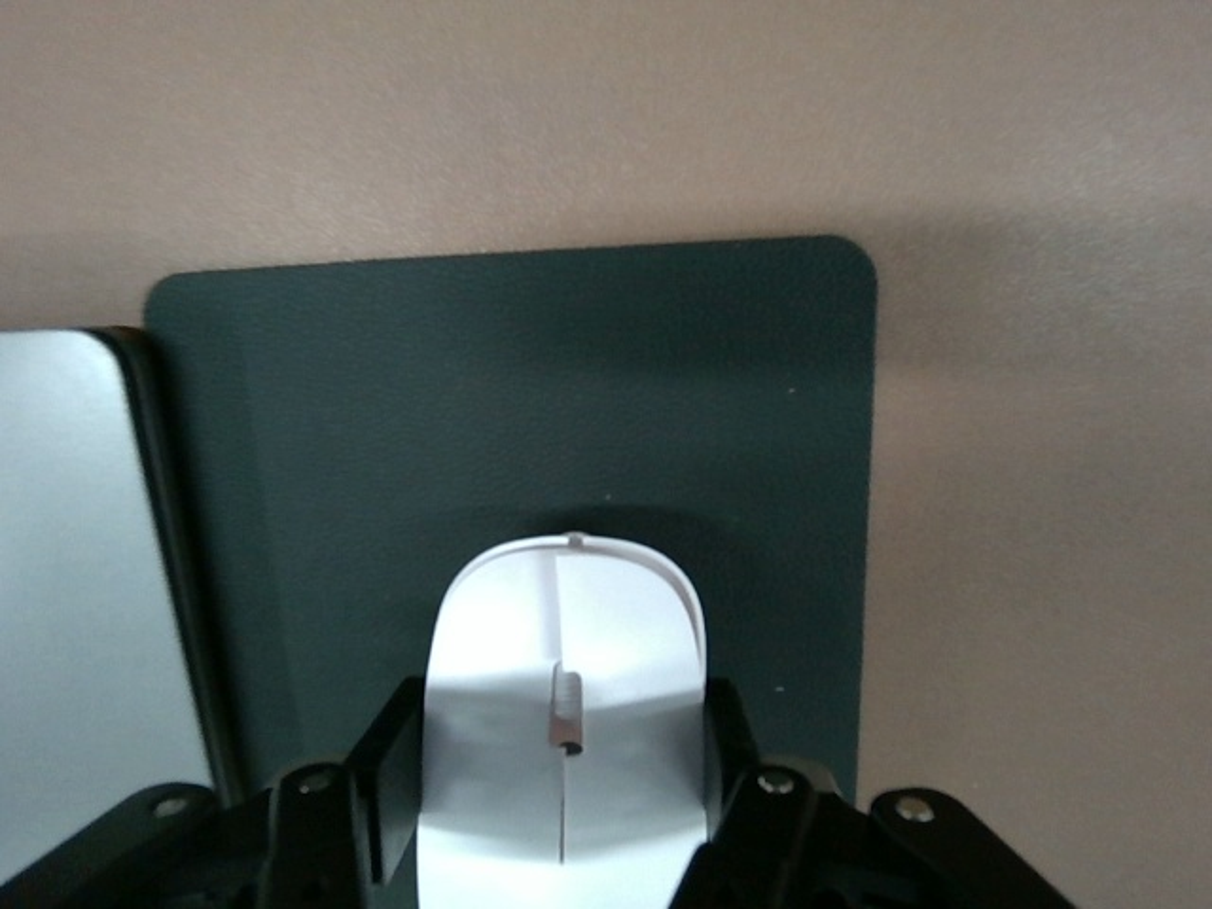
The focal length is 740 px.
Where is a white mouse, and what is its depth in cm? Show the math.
Position in the image: (563, 711)
Endpoints: (425, 721), (701, 721)
Span in the image = 701 - 425 = 276 px
Real span ≈ 5.3 cm
Depth = focal length * real span / span in the image = 740 * 5.3 / 276 = 14.2 cm
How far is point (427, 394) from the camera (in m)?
0.164
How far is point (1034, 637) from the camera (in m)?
0.174
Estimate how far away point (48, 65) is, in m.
0.151
